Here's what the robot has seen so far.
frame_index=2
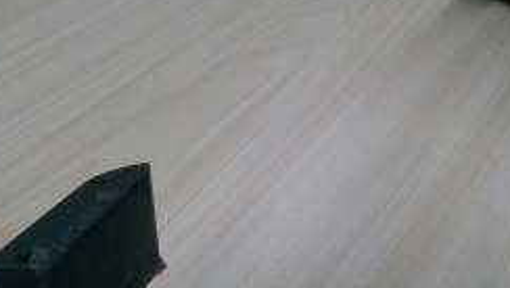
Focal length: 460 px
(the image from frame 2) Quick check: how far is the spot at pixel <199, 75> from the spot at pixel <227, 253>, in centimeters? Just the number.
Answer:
10.2
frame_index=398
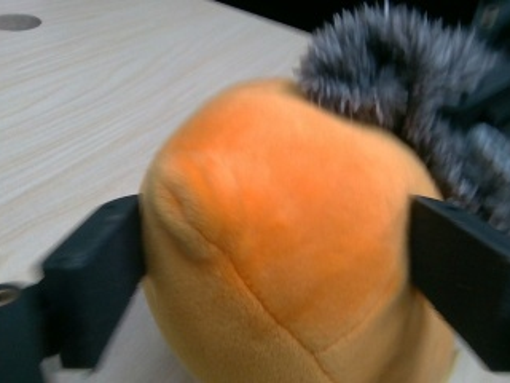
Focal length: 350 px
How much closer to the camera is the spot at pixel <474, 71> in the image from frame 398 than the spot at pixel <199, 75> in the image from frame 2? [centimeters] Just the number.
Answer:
12.3
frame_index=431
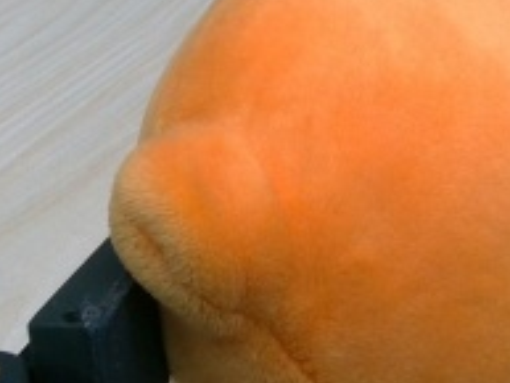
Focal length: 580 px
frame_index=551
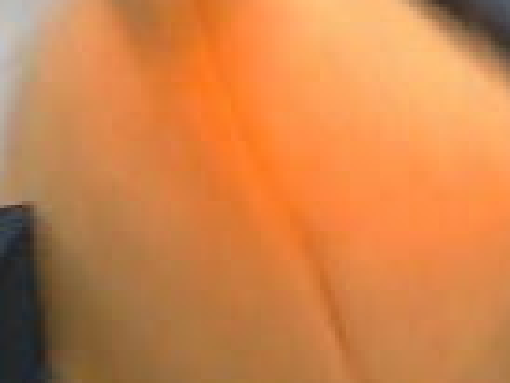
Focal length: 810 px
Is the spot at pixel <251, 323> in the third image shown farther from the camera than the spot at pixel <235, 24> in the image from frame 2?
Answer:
Nope
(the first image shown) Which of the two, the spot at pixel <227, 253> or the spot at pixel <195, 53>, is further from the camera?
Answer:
spot at pixel <195, 53>
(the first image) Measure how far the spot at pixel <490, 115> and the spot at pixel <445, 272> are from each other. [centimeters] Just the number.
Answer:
7.7
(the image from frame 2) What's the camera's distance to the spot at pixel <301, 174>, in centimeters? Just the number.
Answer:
17.5
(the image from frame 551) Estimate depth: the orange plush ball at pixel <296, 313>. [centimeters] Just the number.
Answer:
8.1
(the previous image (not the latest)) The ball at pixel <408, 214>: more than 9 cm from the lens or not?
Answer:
Nope
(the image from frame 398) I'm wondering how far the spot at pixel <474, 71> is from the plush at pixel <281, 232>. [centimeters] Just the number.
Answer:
8.0
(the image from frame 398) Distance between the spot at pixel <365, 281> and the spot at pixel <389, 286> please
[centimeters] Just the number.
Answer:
0.7
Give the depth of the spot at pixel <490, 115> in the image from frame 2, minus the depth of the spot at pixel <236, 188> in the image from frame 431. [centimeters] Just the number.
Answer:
11.1
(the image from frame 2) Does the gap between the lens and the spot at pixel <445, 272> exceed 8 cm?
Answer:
Yep
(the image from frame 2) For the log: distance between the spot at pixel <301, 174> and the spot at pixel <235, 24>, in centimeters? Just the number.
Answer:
11.7
